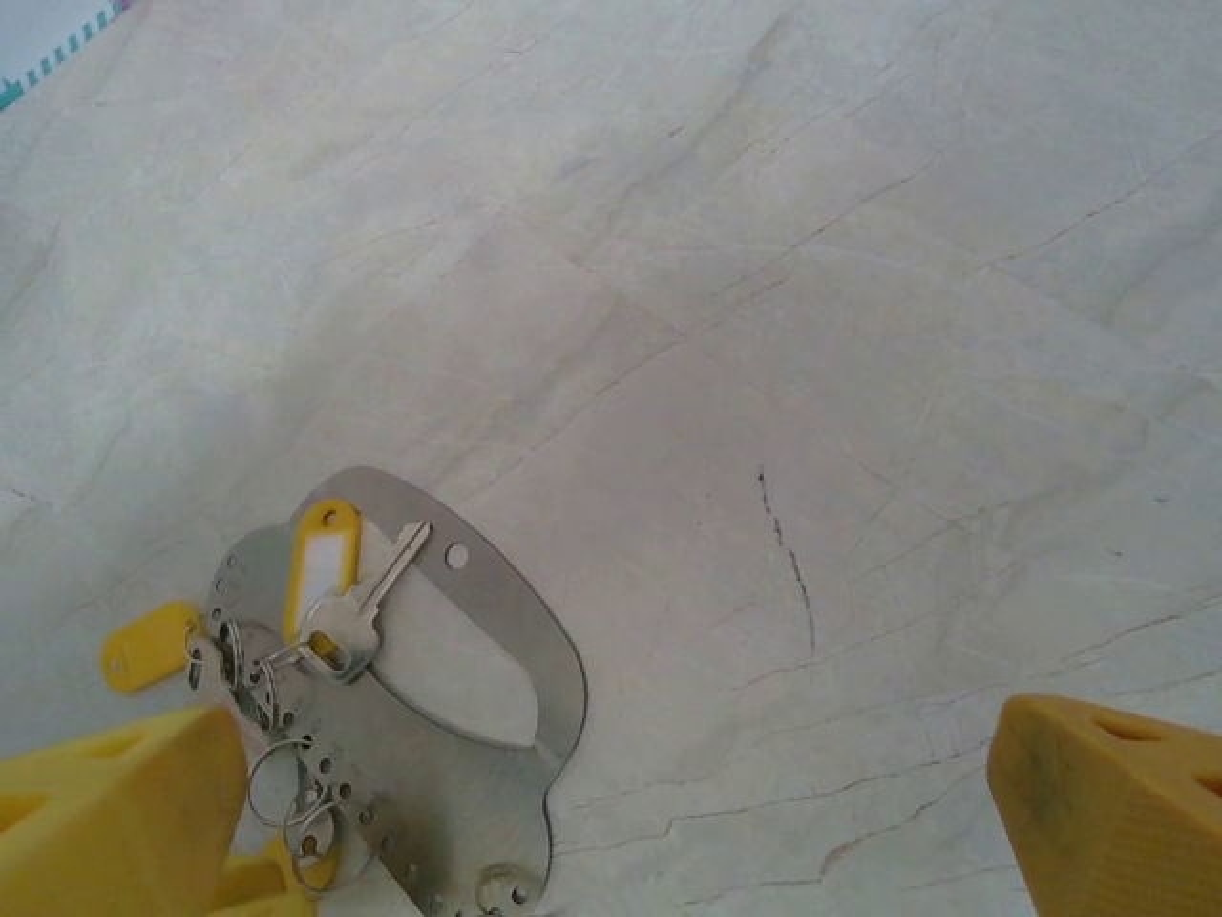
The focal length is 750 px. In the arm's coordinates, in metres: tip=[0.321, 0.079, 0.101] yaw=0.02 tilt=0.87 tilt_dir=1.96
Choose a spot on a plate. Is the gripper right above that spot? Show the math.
Plate: pixel (545, 669)
Where the gripper would land: (770, 731)
Error right in the image ≈ -0.059 m
Error up in the image ≈ 0.016 m
Image right, in the arm's axes = (cos(yaw), sin(yaw)) = (cos(0.02), sin(0.02)) = (1.000, 0.020)
Image up, in the arm's axes = (-sin(yaw), cos(yaw)) = (-0.020, 1.000)
Move = error right × image right + error up × image up = -0.059 × (1.000, 0.020) + 0.016 × (-0.020, 1.000) = (-0.059, 0.015) m
Goal = tip + move = (0.321, 0.079) + (-0.059, 0.015) = (0.262, 0.094) m
Distance to move = √((-0.059)² + 0.015²) = 0.061 m
Lined up (within 0.02 m)? 0.061 ≥ 0.02, so no
